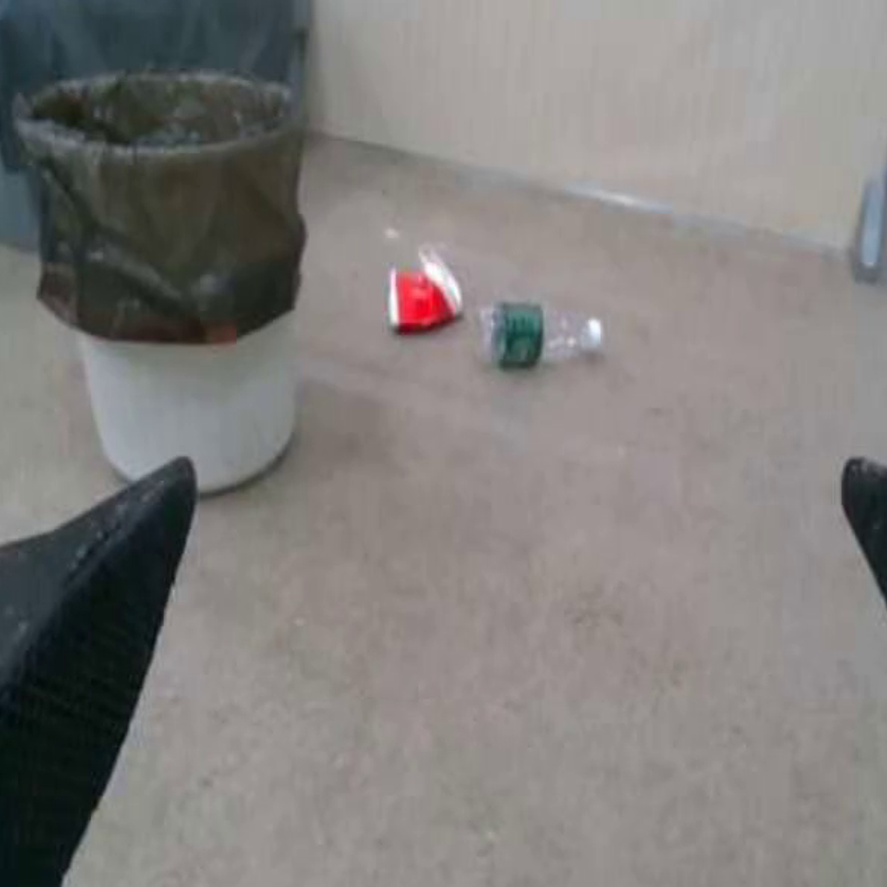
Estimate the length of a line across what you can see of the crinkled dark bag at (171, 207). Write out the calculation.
Physical span ≈ 20.7 cm
Endpoints: (39, 212), (295, 204)
Span in pixels = √((295 - 39)² + (212 - 204)²) = 256 px
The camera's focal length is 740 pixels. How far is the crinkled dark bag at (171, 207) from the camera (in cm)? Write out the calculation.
Distance = focal length · physical span / span in pixels = 740 · 20.7 / 256 = 59.8 cm
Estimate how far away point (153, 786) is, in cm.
45.6
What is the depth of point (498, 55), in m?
1.51
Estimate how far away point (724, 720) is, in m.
0.53
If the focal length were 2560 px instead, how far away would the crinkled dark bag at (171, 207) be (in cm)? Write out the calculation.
Distance = focal length · physical span / span in pixels = 2560 · 20.7 / 256 = 207.0 cm
